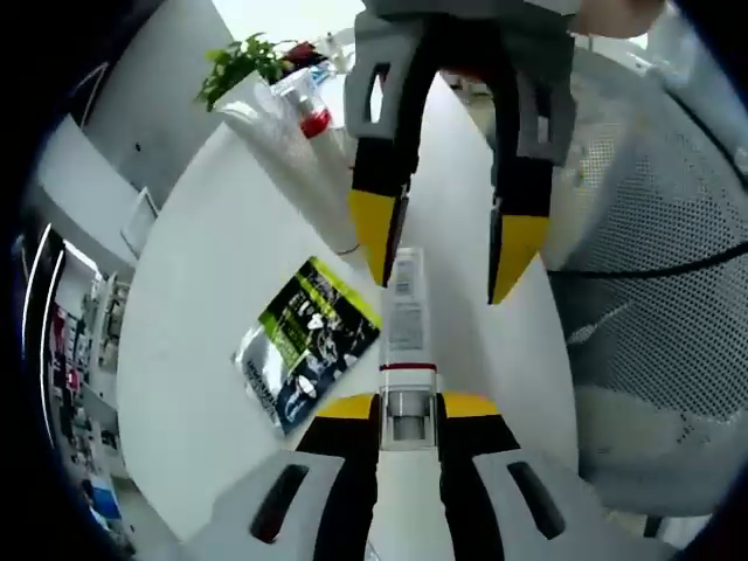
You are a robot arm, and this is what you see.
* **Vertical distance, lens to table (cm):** 19
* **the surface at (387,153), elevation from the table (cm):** 14
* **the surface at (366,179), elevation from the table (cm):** 13
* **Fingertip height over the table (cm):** 6
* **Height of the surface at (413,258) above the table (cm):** 6
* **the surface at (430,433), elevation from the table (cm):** 7
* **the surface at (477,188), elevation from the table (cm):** 0
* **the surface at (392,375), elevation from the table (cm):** 8
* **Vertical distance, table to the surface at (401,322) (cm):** 7
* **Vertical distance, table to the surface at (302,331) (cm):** 0
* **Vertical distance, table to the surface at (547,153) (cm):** 13
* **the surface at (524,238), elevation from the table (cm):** 11
